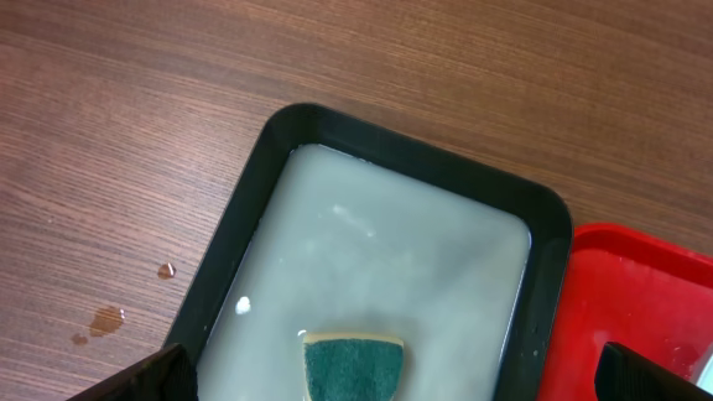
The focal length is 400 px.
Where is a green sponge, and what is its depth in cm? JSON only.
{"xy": [353, 360], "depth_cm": 21.1}
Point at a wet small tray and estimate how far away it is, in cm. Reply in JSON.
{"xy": [652, 297], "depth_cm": 26.7}
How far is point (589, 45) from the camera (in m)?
0.315
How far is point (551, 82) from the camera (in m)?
0.304
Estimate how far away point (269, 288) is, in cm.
24.4
